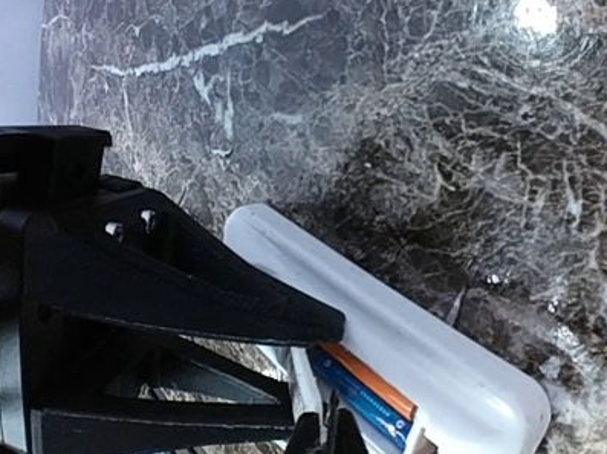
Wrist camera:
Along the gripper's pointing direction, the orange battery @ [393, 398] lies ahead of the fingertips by 2.3 centimeters.
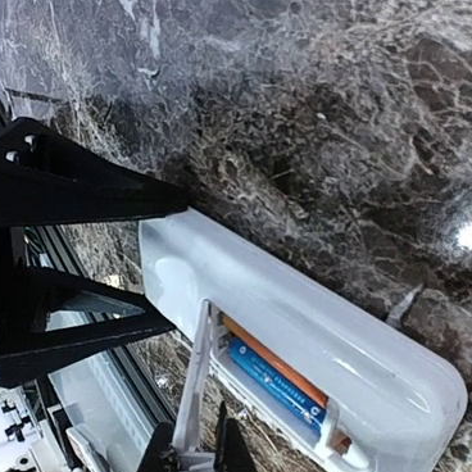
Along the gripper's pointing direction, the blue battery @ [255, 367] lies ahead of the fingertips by 2.7 centimeters.
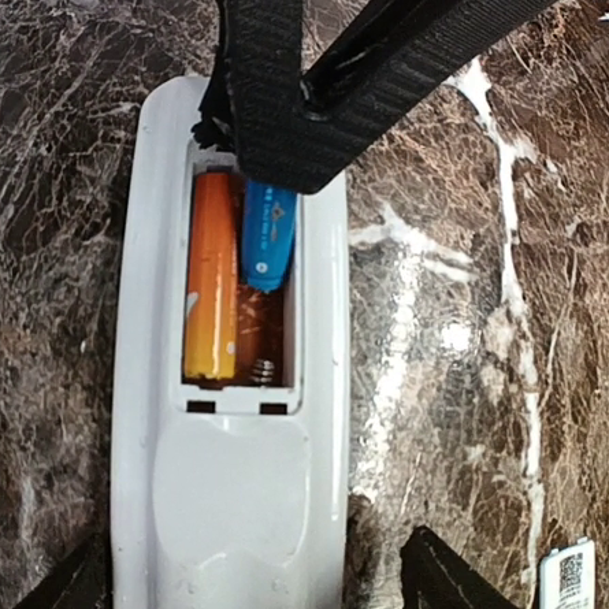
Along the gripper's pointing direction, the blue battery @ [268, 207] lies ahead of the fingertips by 2.7 centimeters.
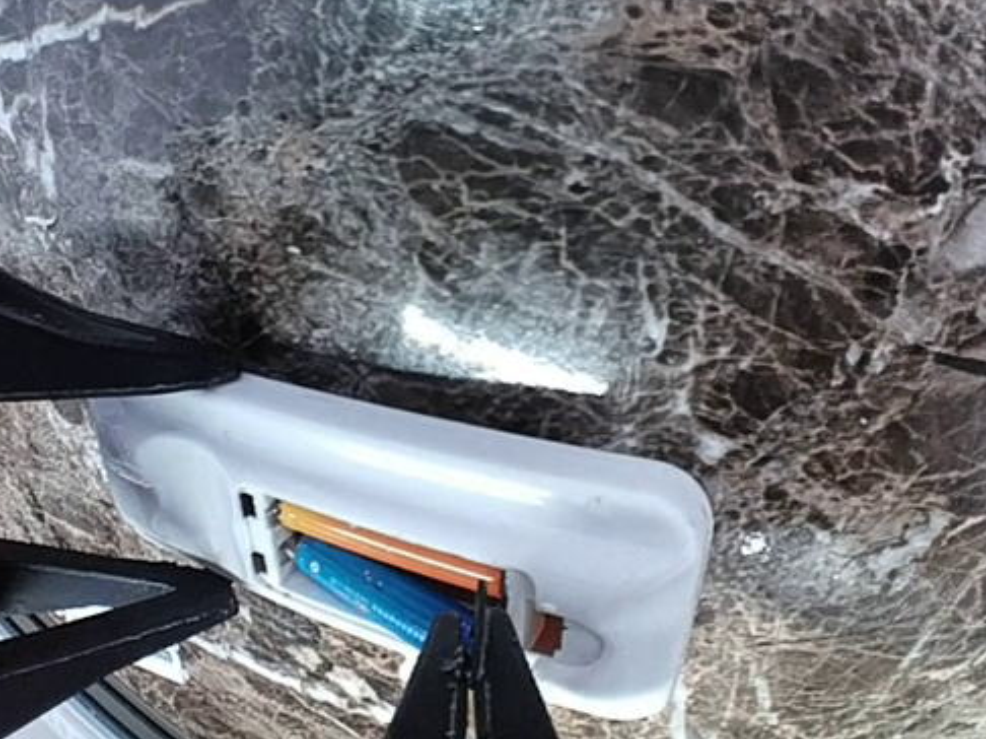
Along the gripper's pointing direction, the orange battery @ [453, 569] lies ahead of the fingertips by 1.1 centimeters.
